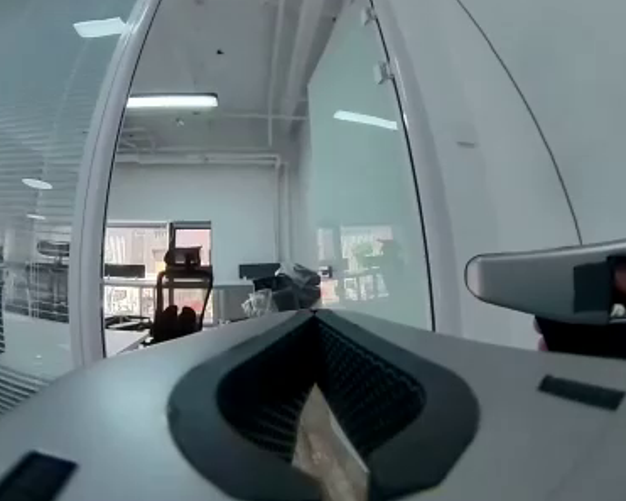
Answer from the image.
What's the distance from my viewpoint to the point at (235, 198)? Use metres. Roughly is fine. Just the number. 4.41
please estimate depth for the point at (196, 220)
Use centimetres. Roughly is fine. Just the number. 429
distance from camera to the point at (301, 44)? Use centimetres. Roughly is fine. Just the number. 218
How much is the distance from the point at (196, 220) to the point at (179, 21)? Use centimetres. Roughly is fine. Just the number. 316
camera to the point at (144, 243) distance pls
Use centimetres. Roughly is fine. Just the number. 421
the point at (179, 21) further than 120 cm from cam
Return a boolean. true
